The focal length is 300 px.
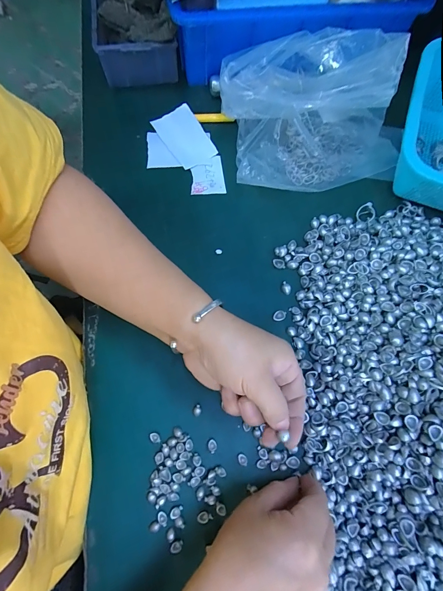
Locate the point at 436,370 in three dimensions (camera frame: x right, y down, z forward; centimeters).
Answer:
(17.6, 6.1, 24.9)

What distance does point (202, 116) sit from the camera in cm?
37.5

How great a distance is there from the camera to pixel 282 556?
194 mm

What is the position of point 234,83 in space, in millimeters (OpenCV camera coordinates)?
(13, -218, 312)

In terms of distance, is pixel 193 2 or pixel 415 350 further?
pixel 193 2

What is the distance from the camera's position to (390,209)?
0.353 meters

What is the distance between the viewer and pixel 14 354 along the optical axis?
0.171 meters

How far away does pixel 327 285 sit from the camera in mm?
321

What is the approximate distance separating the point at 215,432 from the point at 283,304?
143 millimetres

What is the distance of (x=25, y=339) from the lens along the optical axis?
0.178 metres

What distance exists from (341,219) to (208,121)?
0.672ft

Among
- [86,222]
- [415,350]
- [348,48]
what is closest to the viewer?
[86,222]

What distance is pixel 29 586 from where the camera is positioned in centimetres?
17.2

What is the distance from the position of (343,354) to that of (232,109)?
0.934 feet

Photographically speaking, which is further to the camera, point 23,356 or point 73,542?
point 73,542

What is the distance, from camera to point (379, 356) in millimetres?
269

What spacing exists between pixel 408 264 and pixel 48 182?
31.8cm

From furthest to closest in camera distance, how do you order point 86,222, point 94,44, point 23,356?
1. point 94,44
2. point 86,222
3. point 23,356

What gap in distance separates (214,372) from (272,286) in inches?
5.23

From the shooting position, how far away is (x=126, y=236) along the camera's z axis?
0.245 meters

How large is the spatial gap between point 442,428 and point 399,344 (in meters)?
0.069

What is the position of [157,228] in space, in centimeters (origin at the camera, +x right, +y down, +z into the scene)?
(-7.1, -7.5, 33.7)

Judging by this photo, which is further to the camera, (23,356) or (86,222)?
(86,222)
